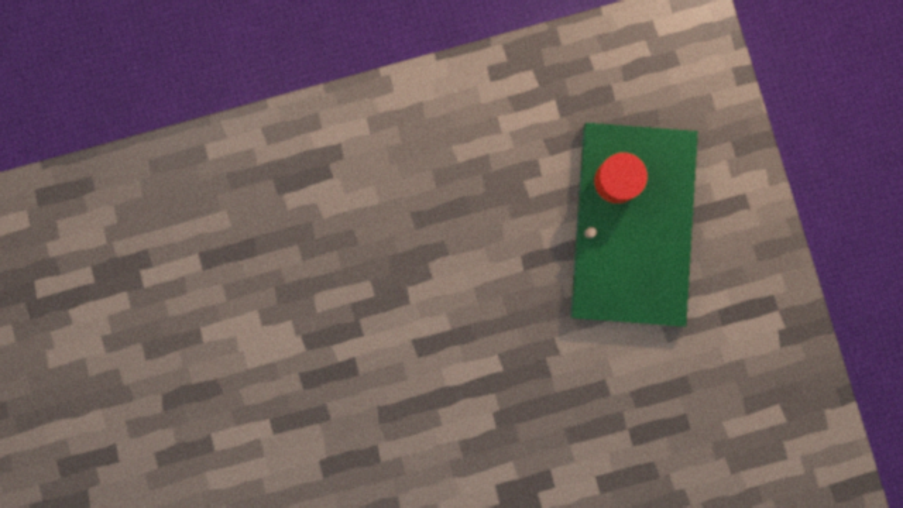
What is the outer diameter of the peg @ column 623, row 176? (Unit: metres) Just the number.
0.042
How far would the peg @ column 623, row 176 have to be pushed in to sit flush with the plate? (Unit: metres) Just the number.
0.031
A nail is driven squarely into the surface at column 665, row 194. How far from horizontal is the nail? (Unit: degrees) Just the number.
90
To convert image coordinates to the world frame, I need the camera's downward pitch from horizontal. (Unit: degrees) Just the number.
86
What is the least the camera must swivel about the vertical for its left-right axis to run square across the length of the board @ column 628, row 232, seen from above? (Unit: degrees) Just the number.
3
